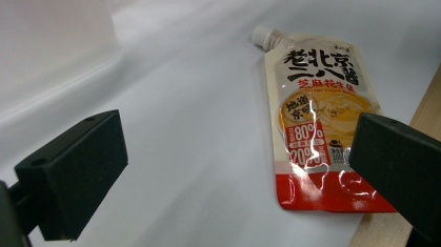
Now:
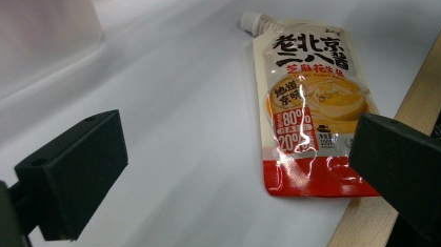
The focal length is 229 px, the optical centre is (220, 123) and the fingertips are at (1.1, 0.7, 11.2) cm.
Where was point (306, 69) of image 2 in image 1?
[317, 84]
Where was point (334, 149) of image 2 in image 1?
[346, 164]
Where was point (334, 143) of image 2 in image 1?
[346, 158]
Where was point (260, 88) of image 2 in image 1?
[272, 102]
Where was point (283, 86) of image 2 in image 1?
[295, 101]
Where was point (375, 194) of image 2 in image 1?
[387, 211]
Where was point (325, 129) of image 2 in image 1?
[337, 144]
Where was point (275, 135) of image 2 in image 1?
[287, 148]
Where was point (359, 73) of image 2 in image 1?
[369, 88]
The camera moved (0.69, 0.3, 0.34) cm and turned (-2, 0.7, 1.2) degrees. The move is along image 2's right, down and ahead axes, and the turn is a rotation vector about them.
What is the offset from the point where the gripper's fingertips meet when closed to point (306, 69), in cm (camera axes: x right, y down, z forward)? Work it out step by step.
Same point in image 1: (317, 84)
Lens distortion: small
Without the rotation = (317, 84) rotated by (2, -0.7, -1.2) degrees = (313, 74)
Parallax in x = 313 - 306 = 7 px, too small to triangulate
Depth ~ 16.3 cm
Right of the camera = (x - centre x) * depth / focal length = (306 - 220) * 16.3 / 229 = 6.1 cm
Down from the camera = (y - centre y) * depth / focal length = (69 - 123) * 16.3 / 229 = -3.8 cm
Offset = (right, down, depth) - fingertips = (6.1, -3.8, 16.3) - (1.1, 0.7, 11.2) = (5.0, -4.5, 5.1) cm
Between the fingers? no
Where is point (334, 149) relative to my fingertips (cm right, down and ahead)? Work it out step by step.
Same point in image 1: (346, 164)
Lens distortion: small
Without the rotation = (346, 164) rotated by (2, -0.7, -1.2) degrees = (342, 153)
Parallax in x = 342 - 334 = 8 px, too small to triangulate
Depth ~ 13.3 cm
Right of the camera = (x - centre x) * depth / focal length = (334 - 220) * 13.3 / 229 = 6.6 cm
Down from the camera = (y - centre y) * depth / focal length = (149 - 123) * 13.3 / 229 = 1.5 cm
Offset = (right, down, depth) - fingertips = (6.6, 1.5, 13.3) - (1.1, 0.7, 11.2) = (5.5, 0.8, 2.1) cm
Between the fingers? no
